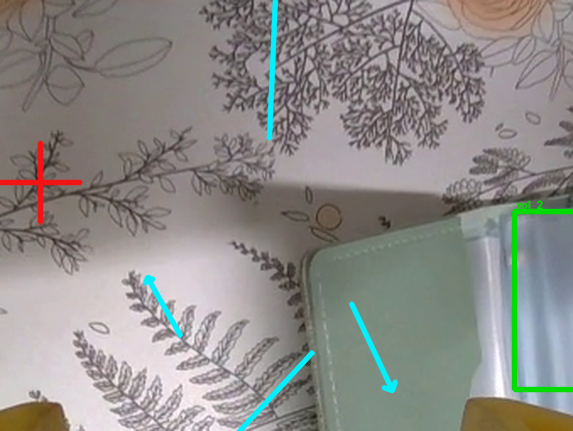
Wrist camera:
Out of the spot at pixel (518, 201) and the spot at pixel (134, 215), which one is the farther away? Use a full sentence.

Of the spot at pixel (518, 201) and the spot at pixel (134, 215), the camera is farther from the spot at pixel (518, 201).

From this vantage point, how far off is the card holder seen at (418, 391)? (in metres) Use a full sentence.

The range from the camera to the card holder seen at (418, 391) is 0.195 m.

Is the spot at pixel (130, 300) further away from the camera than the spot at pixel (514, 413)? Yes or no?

Yes

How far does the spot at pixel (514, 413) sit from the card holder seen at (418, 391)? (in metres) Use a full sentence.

The estimated distance from the spot at pixel (514, 413) to the card holder seen at (418, 391) is 0.112 m.

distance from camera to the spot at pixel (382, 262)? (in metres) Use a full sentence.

Measured from the camera, the spot at pixel (382, 262) is 0.190 m away.

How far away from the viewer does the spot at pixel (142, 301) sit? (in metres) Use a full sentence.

The spot at pixel (142, 301) appears at a camera distance of 0.171 m.

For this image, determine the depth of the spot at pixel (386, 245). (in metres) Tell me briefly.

The depth of the spot at pixel (386, 245) is 0.190 m.

